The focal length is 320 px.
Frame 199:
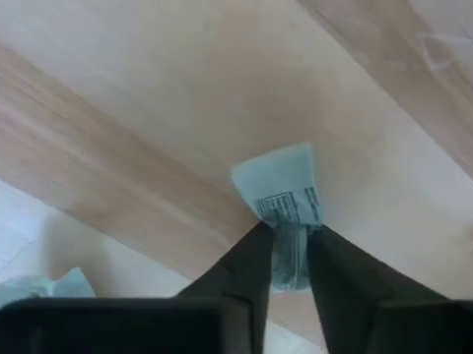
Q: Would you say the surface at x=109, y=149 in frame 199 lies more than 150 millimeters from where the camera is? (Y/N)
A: N
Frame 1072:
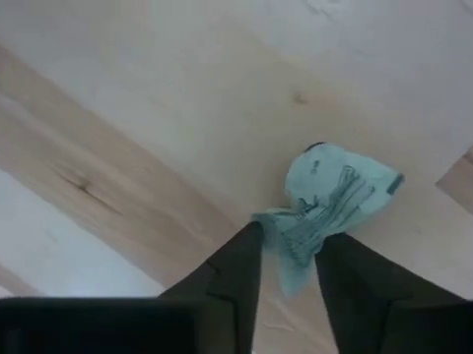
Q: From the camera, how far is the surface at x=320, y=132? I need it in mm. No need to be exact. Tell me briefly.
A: The surface at x=320, y=132 sits 96 millimeters from the camera.
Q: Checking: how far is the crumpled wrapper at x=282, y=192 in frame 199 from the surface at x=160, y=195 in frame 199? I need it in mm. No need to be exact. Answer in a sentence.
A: The crumpled wrapper at x=282, y=192 in frame 199 and the surface at x=160, y=195 in frame 199 are 37 millimeters apart.
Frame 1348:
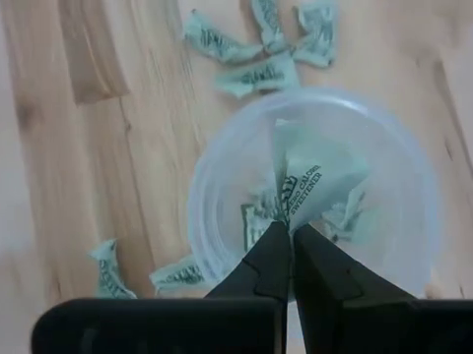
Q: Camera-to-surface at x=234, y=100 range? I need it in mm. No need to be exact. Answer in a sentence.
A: Seen from the camera, the surface at x=234, y=100 lies at a depth of 224 millimeters.
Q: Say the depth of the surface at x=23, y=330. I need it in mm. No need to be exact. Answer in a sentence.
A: Looking through the camera, the surface at x=23, y=330 is about 223 millimeters away.
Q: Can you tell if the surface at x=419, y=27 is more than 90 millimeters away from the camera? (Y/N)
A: Y
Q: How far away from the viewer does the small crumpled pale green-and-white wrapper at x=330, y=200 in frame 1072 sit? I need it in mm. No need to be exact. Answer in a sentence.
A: The range from the camera to the small crumpled pale green-and-white wrapper at x=330, y=200 in frame 1072 is 87 millimeters.
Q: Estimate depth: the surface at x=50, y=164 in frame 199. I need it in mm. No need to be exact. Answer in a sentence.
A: The distance between the lens and the surface at x=50, y=164 in frame 199 is 93 millimeters.
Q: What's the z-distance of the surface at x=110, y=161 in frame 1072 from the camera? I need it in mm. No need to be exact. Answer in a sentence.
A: The surface at x=110, y=161 in frame 1072 is at a depth of 109 millimeters.
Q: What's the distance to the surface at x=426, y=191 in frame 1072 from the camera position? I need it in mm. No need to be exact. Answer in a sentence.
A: The camera depth at the surface at x=426, y=191 in frame 1072 is 94 millimeters.
